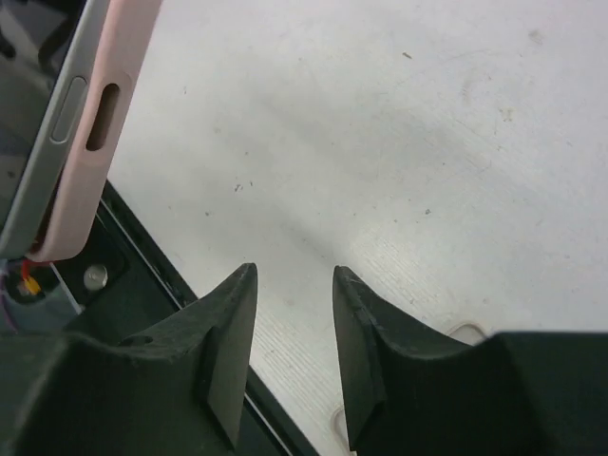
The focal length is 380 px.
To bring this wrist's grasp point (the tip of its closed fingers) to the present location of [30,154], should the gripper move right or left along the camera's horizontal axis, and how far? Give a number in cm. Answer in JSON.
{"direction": "left", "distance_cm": 7.0}

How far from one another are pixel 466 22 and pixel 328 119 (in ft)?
0.61

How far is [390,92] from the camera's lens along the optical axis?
15.84 inches

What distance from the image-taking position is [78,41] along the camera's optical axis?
0.09 metres

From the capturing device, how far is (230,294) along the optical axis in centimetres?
10.9

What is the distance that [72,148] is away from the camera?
102 millimetres

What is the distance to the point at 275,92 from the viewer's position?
0.44 metres

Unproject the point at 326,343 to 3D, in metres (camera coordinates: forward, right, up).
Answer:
(0.338, 0.022, -0.106)

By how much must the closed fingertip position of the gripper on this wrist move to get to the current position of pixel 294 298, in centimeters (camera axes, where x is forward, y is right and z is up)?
(20.8, -0.5, -5.0)

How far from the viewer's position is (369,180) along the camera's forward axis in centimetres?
37.7

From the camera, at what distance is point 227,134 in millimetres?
436

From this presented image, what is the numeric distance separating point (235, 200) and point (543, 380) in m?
0.39

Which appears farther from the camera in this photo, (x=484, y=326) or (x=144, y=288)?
(x=144, y=288)

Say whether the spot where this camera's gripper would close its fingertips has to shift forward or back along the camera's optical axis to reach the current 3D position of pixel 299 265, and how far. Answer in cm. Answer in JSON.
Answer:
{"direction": "forward", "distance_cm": 21.7}

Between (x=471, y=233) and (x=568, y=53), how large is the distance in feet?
0.70

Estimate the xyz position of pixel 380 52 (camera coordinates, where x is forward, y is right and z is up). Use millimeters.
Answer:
(421, 89, 197)

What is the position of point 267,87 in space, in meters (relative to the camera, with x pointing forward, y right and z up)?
(0.443, -0.041, 0.165)

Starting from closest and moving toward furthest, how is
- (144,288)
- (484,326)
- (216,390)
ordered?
1. (216,390)
2. (484,326)
3. (144,288)

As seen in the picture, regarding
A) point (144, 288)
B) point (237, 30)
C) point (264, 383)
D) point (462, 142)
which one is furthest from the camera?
point (237, 30)

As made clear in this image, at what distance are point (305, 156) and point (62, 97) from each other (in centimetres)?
31.9

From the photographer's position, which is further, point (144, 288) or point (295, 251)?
point (144, 288)

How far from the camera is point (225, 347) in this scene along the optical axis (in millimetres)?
88

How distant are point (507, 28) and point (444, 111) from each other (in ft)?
0.39

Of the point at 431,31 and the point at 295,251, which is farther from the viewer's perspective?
the point at 431,31

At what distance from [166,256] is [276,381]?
0.18 meters

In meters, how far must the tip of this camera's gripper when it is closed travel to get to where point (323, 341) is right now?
0.21

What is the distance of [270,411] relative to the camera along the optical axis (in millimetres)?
332
